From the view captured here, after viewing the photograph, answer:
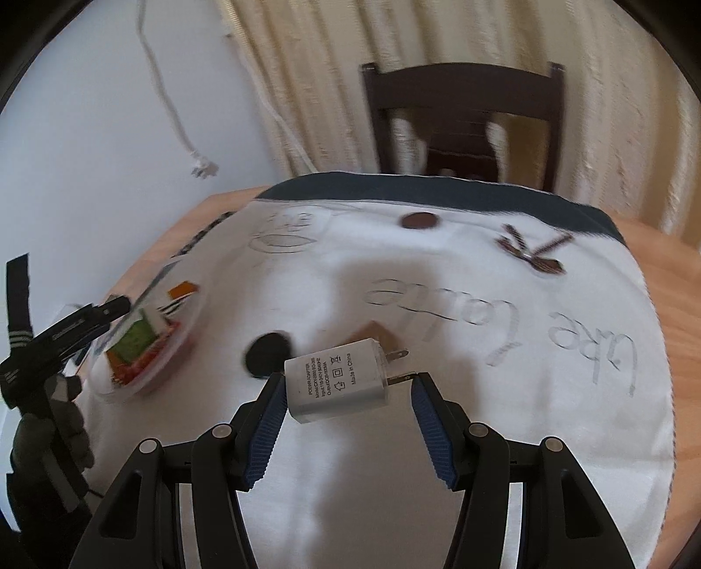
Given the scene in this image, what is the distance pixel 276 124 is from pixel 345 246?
1.993ft

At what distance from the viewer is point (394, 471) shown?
13.4 cm

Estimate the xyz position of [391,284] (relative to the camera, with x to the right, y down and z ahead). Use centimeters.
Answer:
(3.4, -2.1, 23.6)

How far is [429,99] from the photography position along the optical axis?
0.38m

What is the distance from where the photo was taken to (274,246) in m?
0.33

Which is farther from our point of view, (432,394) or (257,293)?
(257,293)

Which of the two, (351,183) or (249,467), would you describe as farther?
(351,183)

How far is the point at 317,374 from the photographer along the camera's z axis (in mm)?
114

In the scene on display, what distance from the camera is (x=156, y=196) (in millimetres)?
506

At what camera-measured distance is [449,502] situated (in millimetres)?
113

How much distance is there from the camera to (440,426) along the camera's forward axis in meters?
0.08

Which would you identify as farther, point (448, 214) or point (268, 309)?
point (448, 214)

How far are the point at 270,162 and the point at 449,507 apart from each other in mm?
965

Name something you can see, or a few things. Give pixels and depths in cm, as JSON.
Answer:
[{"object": "white cloth", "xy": [504, 416], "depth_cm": 13.9}]

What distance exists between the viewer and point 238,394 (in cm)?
19.1

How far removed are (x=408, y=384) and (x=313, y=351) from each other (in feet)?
0.25

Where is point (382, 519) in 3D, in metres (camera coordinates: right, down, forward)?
(0.016, 0.117, 0.115)

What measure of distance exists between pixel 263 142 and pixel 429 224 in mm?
748
